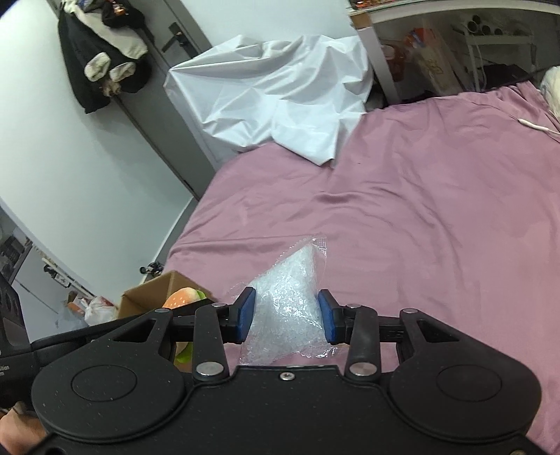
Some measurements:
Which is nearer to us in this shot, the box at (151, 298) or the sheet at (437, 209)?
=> Between the box at (151, 298) and the sheet at (437, 209), the one closer to the camera is the sheet.
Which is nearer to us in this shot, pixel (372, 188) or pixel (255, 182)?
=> Between pixel (372, 188) and pixel (255, 182), the one closer to the camera is pixel (372, 188).
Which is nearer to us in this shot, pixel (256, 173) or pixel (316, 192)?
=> Between pixel (256, 173) and pixel (316, 192), the one closer to the camera is pixel (316, 192).
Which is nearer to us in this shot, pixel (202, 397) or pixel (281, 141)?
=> Between pixel (202, 397) and pixel (281, 141), the one closer to the camera is pixel (202, 397).
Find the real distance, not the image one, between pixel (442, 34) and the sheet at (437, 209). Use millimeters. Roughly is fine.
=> Measured point to point, pixel (442, 34) and the sheet at (437, 209) are 709 mm apart.
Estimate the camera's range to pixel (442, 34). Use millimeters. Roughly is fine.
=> The camera is separated from pixel (442, 34) by 525 mm.
